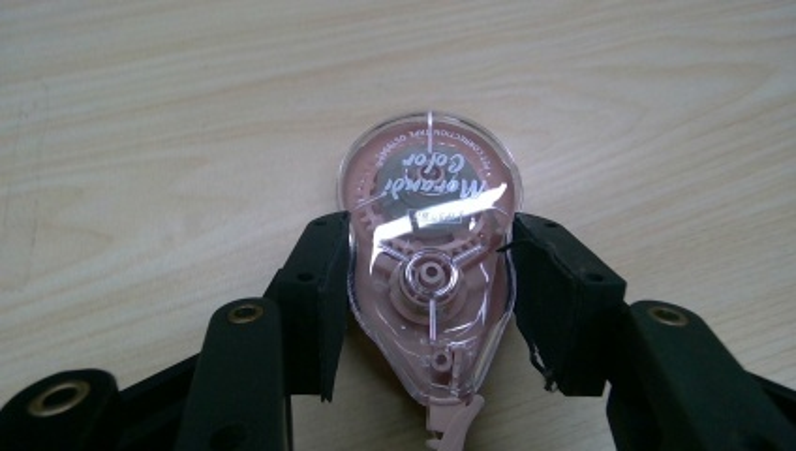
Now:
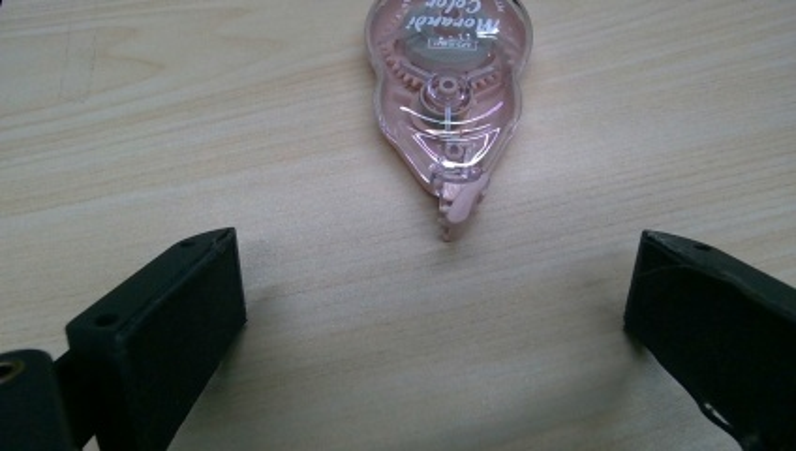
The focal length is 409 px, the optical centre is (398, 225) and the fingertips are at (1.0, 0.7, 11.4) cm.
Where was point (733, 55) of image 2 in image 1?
[721, 196]
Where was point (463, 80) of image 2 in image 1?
[448, 261]
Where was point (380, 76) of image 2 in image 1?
[355, 252]
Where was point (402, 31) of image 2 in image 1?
[378, 197]
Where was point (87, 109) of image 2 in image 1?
[26, 300]
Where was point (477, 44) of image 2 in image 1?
[462, 215]
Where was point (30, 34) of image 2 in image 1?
out of view
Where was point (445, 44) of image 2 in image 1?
[426, 215]
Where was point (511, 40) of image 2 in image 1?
[499, 207]
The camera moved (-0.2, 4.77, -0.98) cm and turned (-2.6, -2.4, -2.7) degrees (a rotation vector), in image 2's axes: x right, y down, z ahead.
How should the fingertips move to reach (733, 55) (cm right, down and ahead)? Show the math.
Same point in image 1: (721, 196)
Lens distortion: small
With the camera's turn undone = (721, 196) rotated by (2.6, 2.4, 2.7) degrees = (753, 192)
Shift in y = 192 - 55 = 137 px
Pixels from centre = 192 - 225 = -33 px
Depth = (focal length * move down - pixels from centre * move ahead) / shift = (409 * 4.77 - (-33) * (-0.98)) / 137 = (1950.93 - 32.34) / 137 = 1918.59 / 137 = 14.0 cm
Right of the camera ~ 11.6 cm
Down from the camera ~ -5.9 cm
From the fingertips = (right, down, depth) - fingertips = (11.6, -5.9, 14.0) - (1.0, 0.7, 11.4) = (10.6, -6.6, 2.6) cm
Between the fingers? no
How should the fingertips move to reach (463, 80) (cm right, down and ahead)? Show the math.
Same point in image 1: (448, 261)
Lens distortion: small
With the camera's turn undone = (448, 261) rotated by (2.6, 2.4, 2.7) degrees = (464, 245)
Shift in y = 245 - 80 = 165 px
Pixels from centre = 245 - 225 = 20 px
Depth = (focal length * move down - pixels from centre * move ahead) / shift = (409 * 4.77 - 20 * (-0.98)) / 165 = (1950.93 - (-19.6)) / 165 = 1970.53 / 165 = 11.9 cm
Right of the camera = (x - centre x) * depth / focal length = (463 - 398) * 11.9 / 409 = 1.9 cm
Down from the camera = (y - centre y) * depth / focal length = (80 - 225) * 11.9 / 409 = -4.2 cm
From the fingertips = (right, down, depth) - fingertips = (1.9, -4.2, 11.9) - (1.0, 0.7, 11.4) = (0.9, -4.9, 0.5) cm
Between the fingers? no
